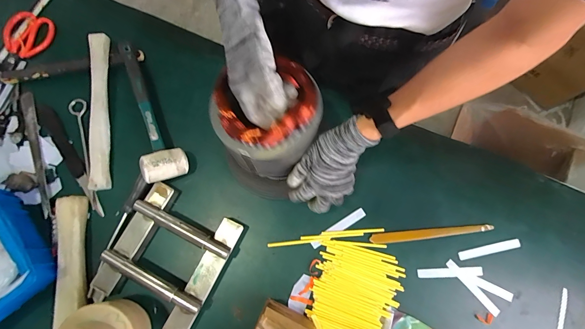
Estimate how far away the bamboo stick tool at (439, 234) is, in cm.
51.5
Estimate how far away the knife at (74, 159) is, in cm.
54.0
